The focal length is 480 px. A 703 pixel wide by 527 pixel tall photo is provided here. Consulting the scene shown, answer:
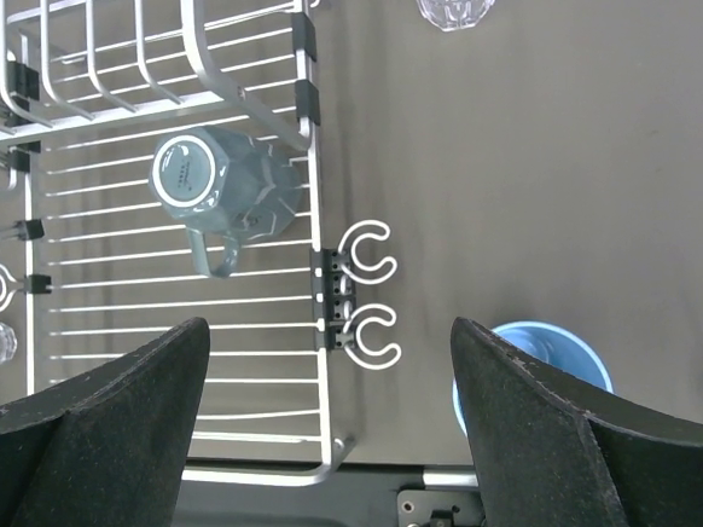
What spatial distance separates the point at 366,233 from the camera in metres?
0.372

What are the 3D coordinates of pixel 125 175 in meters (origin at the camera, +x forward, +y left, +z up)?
(0.498, 0.242, 0.094)

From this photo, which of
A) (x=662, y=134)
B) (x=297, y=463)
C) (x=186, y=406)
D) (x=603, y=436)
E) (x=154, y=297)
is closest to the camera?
(x=603, y=436)

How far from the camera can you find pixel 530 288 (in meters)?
0.397

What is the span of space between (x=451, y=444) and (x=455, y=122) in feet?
0.916

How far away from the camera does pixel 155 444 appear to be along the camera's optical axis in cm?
10.3

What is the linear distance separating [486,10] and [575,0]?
0.072 meters

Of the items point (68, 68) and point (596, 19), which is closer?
point (596, 19)

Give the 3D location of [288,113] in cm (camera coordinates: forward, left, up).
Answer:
(45.1, 6.1, 14.4)

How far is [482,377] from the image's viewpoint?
119mm

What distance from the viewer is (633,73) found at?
1.257 feet

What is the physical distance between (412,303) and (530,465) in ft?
1.087

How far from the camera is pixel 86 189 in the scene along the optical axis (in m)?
0.508

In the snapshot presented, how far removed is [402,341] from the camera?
42.2cm

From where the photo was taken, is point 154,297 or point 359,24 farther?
point 154,297

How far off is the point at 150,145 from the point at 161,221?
0.269 ft

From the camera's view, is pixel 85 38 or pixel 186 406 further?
pixel 85 38

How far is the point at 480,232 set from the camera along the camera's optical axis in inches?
16.08

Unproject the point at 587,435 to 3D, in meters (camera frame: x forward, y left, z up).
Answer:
(0.070, -0.035, -0.025)

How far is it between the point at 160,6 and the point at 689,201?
1.757 feet

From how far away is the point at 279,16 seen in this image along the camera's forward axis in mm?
460

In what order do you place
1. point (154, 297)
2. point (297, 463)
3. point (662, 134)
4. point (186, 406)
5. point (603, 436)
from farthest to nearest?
point (154, 297), point (297, 463), point (662, 134), point (186, 406), point (603, 436)

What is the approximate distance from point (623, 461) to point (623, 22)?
0.436m
